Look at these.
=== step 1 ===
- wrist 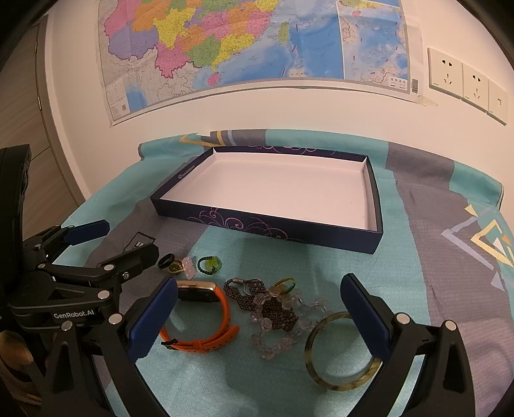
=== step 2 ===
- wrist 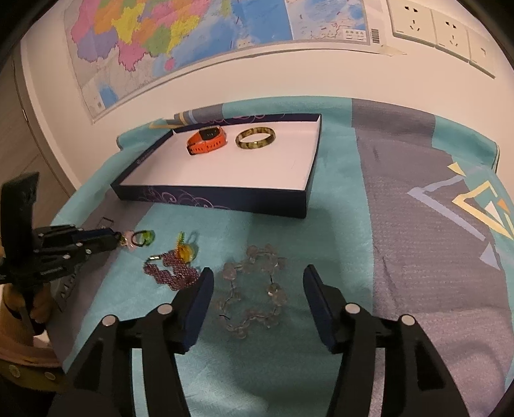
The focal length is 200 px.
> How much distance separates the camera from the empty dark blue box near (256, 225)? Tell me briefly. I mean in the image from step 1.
Around 210 millimeters.
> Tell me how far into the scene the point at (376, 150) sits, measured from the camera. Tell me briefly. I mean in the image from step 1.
Its depth is about 325 millimeters.
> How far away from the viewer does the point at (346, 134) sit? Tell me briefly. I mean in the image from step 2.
The point at (346, 134) sits about 264 millimeters away.
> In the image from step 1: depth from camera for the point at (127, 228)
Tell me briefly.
The depth is 260 millimeters.
